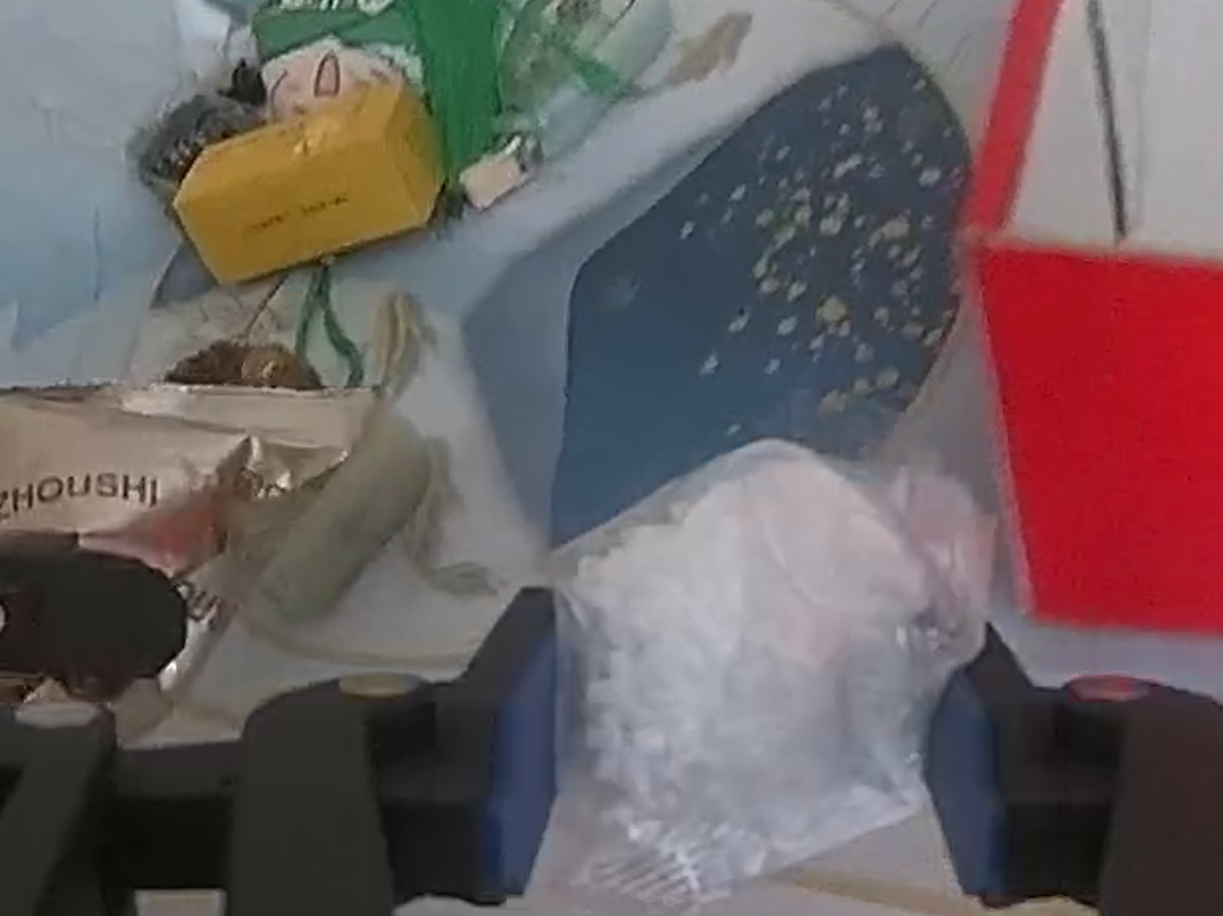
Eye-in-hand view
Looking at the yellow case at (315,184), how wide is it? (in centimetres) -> 4.2cm
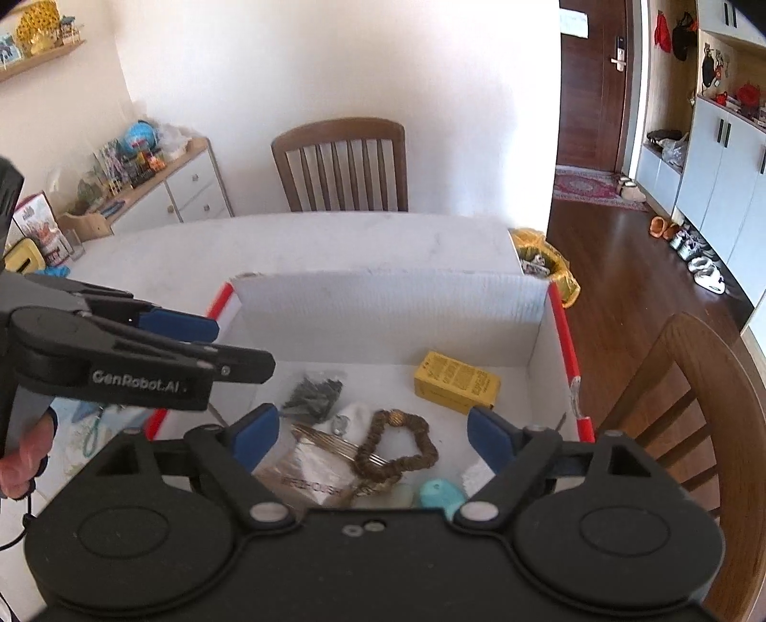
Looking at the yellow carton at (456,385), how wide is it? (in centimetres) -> 4.1cm
